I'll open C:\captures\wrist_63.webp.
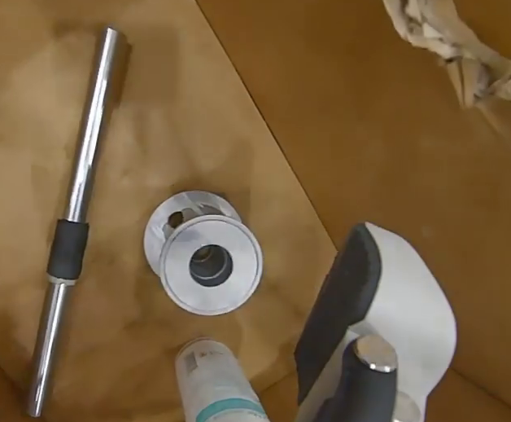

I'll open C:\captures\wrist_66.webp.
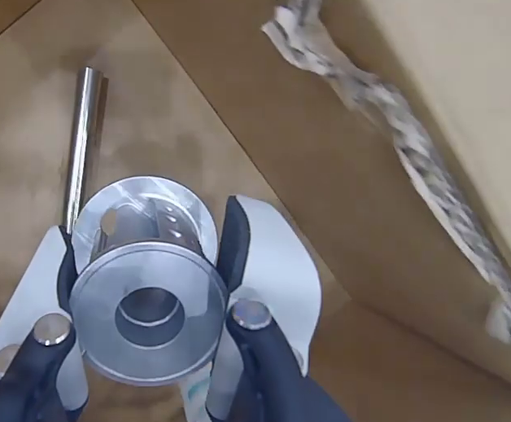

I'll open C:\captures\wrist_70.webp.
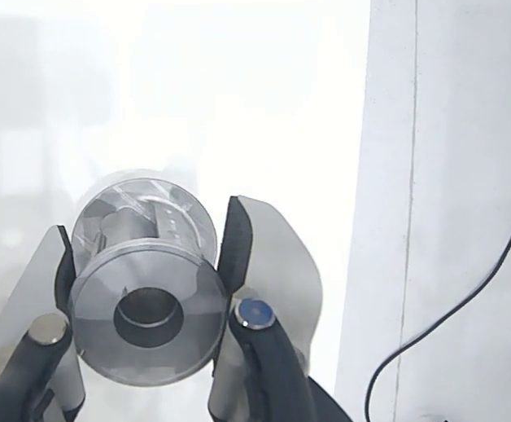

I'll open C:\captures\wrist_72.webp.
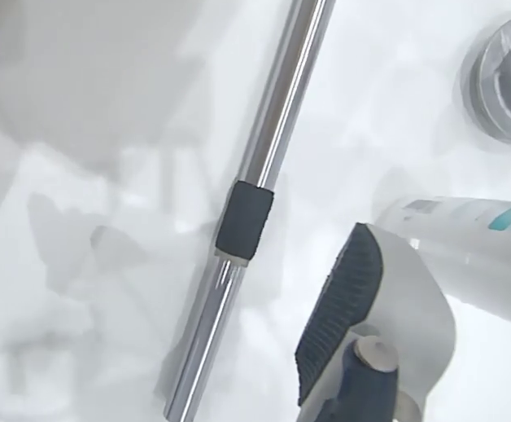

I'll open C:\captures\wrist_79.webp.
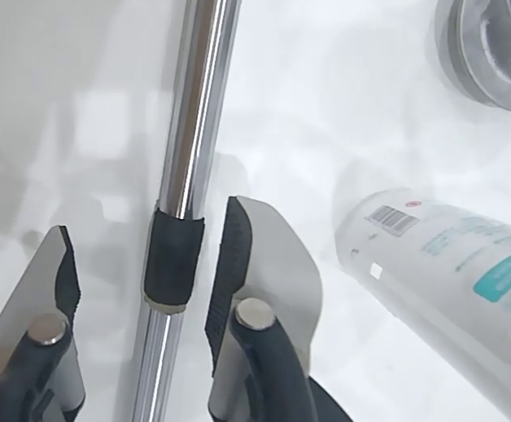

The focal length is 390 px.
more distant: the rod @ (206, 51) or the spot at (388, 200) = The spot at (388, 200).
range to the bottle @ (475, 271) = 104 millimetres.
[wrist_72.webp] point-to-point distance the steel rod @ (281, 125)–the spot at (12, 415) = 206 millimetres.
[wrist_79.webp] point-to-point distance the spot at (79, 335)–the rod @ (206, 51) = 124 millimetres.
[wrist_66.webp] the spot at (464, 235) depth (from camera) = 140 millimetres.
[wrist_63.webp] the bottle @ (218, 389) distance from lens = 192 millimetres.
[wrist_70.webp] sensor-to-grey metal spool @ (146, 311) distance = 97 millimetres.
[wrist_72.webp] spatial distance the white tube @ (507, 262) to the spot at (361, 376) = 74 millimetres.
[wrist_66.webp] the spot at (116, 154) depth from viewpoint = 247 millimetres.
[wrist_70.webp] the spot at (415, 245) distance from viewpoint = 914 millimetres.
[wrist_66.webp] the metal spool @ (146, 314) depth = 102 millimetres.
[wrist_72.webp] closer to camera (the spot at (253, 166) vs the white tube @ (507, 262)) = The white tube @ (507, 262).
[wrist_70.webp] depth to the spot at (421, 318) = 954 millimetres.
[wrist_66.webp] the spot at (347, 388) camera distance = 228 millimetres.
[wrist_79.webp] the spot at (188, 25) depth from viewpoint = 126 millimetres.
